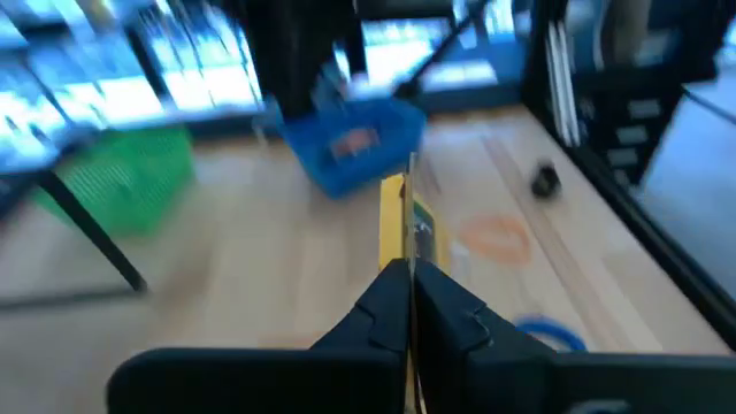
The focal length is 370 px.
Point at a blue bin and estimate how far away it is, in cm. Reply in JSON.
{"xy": [386, 115], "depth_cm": 51.2}
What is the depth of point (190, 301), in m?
0.349
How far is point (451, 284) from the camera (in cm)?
8.6
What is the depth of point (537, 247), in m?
0.362
